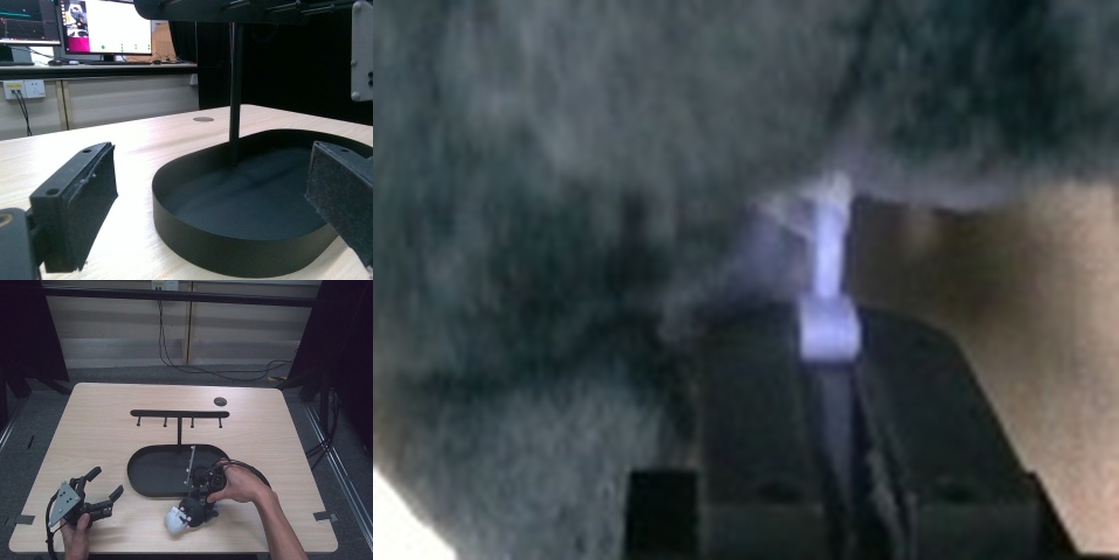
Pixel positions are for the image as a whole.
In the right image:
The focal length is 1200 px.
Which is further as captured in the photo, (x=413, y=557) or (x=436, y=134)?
(x=413, y=557)

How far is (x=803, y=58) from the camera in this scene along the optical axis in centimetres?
8.0

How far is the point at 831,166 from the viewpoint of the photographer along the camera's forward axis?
0.086 metres

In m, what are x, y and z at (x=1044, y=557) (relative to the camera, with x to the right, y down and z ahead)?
(0.019, 0.018, 0.077)

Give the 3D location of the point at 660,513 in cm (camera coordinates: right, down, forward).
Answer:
(-0.6, 1.6, 8.3)

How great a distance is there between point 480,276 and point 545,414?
1.3cm

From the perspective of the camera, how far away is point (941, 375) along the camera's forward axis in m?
0.090

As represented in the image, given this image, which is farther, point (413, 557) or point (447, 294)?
point (413, 557)

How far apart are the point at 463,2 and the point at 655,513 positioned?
0.120 feet

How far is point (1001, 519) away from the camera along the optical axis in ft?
0.244

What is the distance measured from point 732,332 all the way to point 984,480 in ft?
0.090

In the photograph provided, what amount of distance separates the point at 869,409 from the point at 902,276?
0.019 m

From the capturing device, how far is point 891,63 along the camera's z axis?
80 mm

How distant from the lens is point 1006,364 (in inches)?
4.02

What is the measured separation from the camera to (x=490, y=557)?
3.62 inches

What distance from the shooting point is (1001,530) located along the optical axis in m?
0.074
